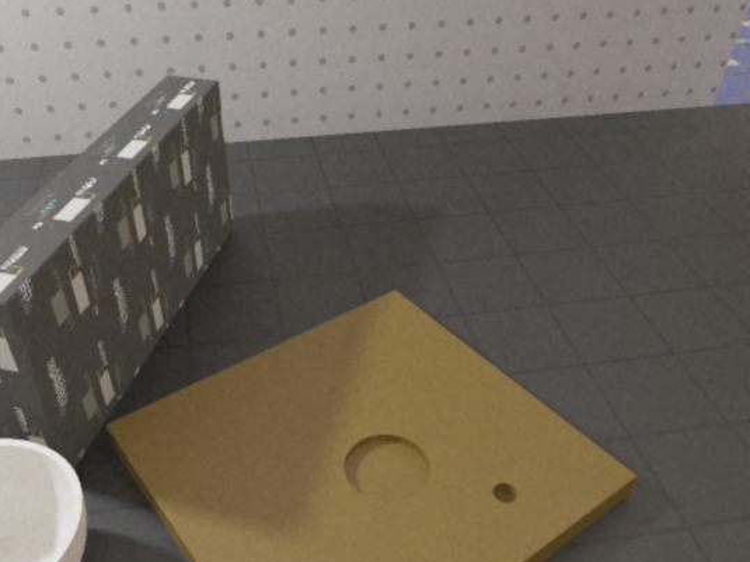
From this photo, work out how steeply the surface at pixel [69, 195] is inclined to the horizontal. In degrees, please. 0
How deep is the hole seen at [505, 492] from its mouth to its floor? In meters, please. 0.006
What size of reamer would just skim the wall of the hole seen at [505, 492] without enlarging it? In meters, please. 0.011
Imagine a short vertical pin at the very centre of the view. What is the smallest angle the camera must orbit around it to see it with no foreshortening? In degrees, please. 37
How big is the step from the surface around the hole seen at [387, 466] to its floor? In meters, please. 0.005
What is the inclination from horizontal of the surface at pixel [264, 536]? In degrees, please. 0
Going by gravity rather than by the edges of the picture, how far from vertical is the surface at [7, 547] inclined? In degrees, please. 90
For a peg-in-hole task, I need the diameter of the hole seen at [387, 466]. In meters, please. 0.040
